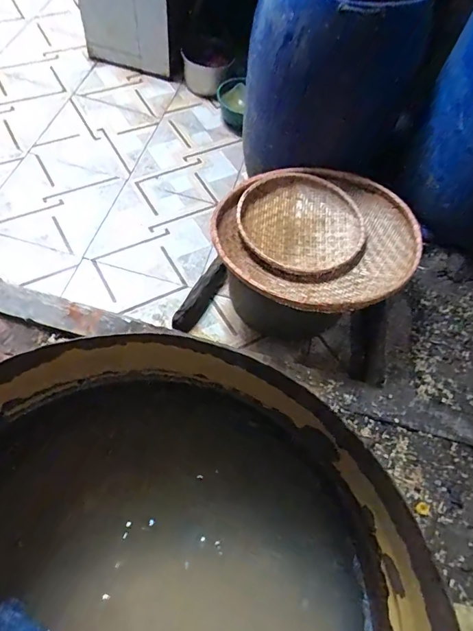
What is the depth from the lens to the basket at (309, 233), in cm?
120.7
